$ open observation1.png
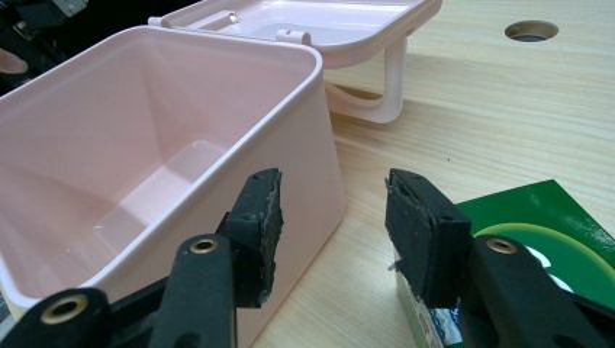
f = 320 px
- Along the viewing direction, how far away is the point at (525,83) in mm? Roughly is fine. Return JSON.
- {"answer_mm": 296}
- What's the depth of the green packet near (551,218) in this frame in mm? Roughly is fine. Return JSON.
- {"answer_mm": 128}
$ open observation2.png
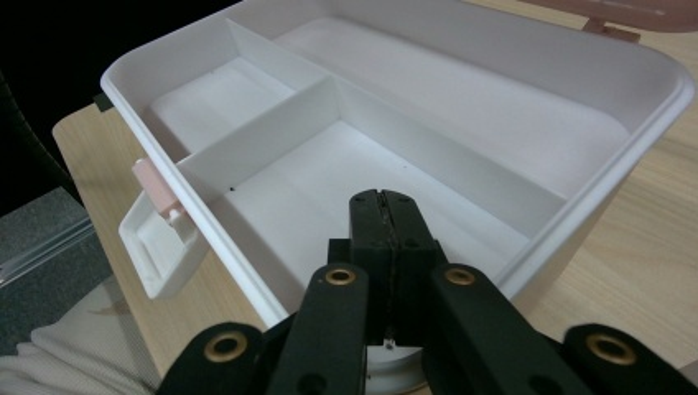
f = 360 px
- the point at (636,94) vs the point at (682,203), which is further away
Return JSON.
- {"answer": "point at (682,203)"}
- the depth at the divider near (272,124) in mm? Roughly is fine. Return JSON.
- {"answer_mm": 147}
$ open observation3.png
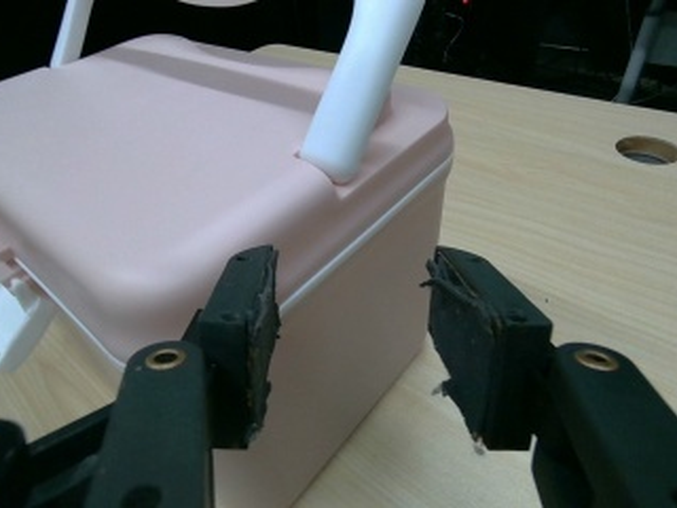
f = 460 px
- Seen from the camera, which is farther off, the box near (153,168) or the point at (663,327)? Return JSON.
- {"answer": "point at (663,327)"}
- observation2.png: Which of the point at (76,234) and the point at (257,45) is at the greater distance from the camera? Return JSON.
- {"answer": "point at (76,234)"}
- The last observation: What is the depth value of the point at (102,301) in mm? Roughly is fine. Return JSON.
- {"answer_mm": 96}
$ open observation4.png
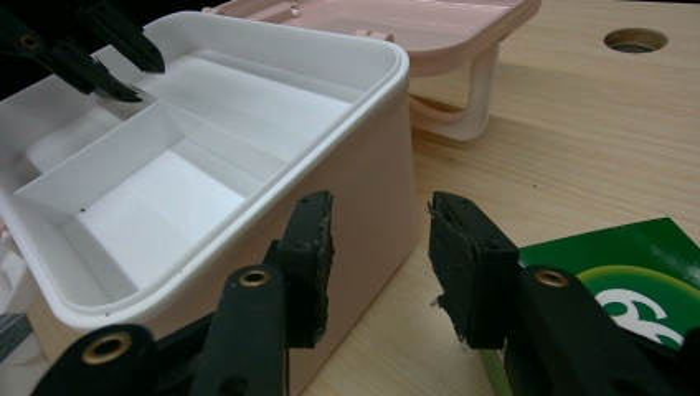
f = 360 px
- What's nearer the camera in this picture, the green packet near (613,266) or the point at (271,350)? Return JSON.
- {"answer": "point at (271,350)"}
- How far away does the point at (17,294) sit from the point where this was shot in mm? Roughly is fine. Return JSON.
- {"answer_mm": 151}
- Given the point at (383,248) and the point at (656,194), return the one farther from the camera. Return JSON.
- {"answer": "point at (656,194)"}
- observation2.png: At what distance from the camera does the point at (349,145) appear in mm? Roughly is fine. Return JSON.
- {"answer_mm": 161}
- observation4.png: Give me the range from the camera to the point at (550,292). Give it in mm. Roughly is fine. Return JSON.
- {"answer_mm": 64}
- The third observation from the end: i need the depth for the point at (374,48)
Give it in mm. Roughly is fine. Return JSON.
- {"answer_mm": 213}
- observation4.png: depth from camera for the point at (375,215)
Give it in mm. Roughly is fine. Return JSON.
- {"answer_mm": 176}
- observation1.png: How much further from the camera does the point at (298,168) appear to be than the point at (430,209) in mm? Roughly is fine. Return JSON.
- {"answer_mm": 90}
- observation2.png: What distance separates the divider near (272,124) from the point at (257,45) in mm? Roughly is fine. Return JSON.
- {"answer_mm": 83}
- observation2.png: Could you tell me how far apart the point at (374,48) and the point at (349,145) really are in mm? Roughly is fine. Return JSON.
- {"answer_mm": 84}
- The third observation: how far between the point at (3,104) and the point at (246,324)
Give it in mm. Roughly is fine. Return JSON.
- {"answer_mm": 209}
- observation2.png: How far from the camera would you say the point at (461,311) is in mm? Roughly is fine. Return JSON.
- {"answer_mm": 56}
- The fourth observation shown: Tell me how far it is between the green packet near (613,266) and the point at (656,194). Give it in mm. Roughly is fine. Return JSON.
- {"answer_mm": 146}
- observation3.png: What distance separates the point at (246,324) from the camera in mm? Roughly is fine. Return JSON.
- {"answer_mm": 72}
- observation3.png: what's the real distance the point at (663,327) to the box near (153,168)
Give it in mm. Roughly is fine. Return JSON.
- {"answer_mm": 288}
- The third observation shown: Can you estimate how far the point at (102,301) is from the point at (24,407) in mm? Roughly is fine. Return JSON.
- {"answer_mm": 226}
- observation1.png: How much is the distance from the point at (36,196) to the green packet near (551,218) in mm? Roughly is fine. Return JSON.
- {"answer_mm": 338}
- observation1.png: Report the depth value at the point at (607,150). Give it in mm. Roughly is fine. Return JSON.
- {"answer_mm": 230}
